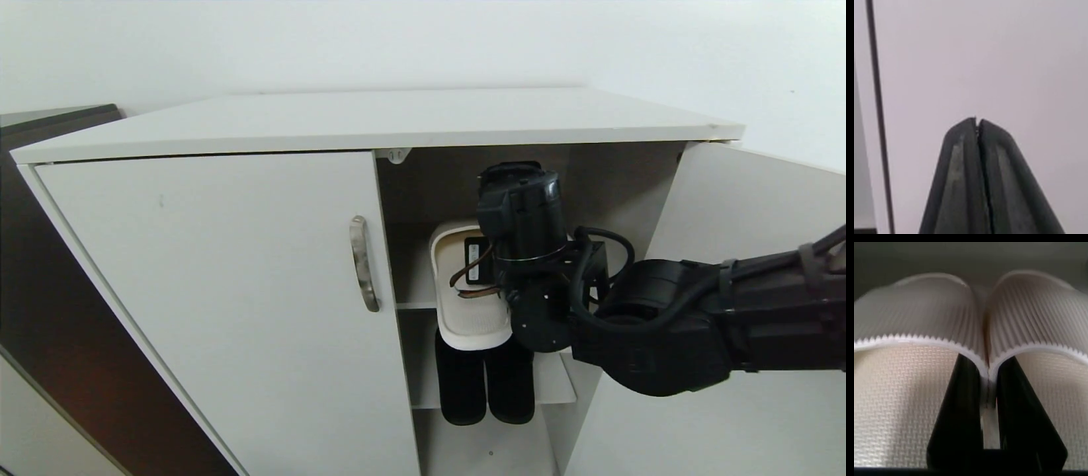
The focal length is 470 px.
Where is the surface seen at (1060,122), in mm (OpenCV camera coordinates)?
(55, 4, 294)

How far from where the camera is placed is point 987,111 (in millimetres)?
283

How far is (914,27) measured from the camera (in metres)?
0.249

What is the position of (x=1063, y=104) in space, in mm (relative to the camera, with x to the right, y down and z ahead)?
(55, -7, 287)

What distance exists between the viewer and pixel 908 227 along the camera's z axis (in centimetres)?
33.5

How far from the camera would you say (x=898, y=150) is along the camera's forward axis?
29.5 cm

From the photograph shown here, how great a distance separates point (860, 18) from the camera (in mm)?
243

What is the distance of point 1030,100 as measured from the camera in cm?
28.3

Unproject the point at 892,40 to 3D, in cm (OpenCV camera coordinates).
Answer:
(-4.2, -4.1, 25.1)

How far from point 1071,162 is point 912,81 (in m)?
0.122

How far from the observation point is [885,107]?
0.903 feet

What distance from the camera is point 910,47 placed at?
0.255 meters

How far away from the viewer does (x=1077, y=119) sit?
295mm

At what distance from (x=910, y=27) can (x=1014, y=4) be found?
56 millimetres
